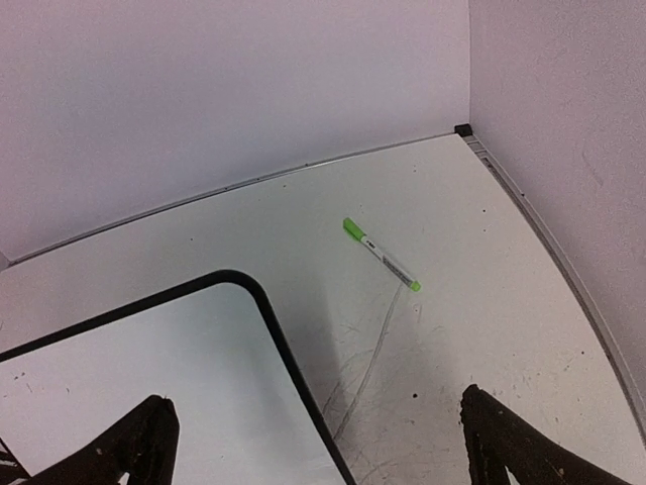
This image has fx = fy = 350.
Operator: Ignoring left-right and up-down, how far ahead of the fingers along the gripper's pointing direction is the marker seen at x=353, y=229?
Robot: 342 mm
Operator: How far left or right should I steer the arm to line up with the marker seen at x=353, y=229?
Robot: right by 47 mm
